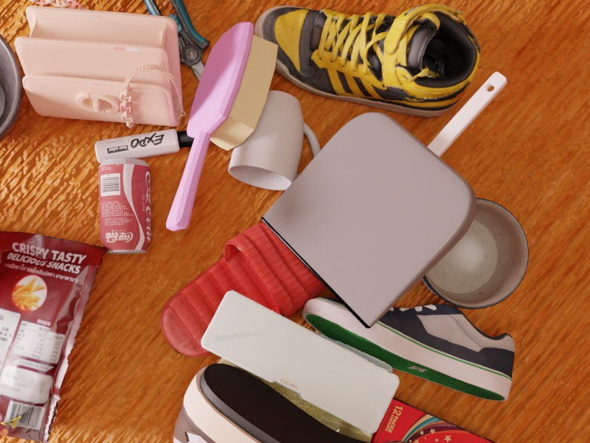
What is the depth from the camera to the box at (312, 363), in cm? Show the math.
Edge pixels: (212, 315), (388, 407)
Real size parallel to the image plane ≈ 20.0 cm
Size in the image = √((388 - 212)² + (407 - 315)²) = 199 px
Focal length ≈ 690 px
Depth = focal length × real size / size in the image = 690 × 20.0 / 199 = 69.3 cm
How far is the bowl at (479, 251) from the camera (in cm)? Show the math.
Edge pixels: (512, 214), (451, 304)
Real size parallel to the image plane ≈ 11.7 cm
Size in the image = √((512 - 451)² + (304 - 214)²) = 109 px
Depth = focal length × real size / size in the image = 690 × 11.7 / 109 = 74.1 cm
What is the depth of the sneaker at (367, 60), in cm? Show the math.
Edge pixels: (256, 34), (474, 34)
Real size parallel to the image plane ≈ 22.4 cm
Size in the image = 474 - 256 = 218 px
Depth = focal length × real size / size in the image = 690 × 22.4 / 218 = 70.9 cm
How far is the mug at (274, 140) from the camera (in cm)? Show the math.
Edge pixels: (296, 98), (243, 182)
Real size parallel to the image plane ≈ 10.7 cm
Size in the image = √((296 - 243)² + (182 - 98)²) = 99 px
Depth = focal length × real size / size in the image = 690 × 10.7 / 99 = 74.6 cm
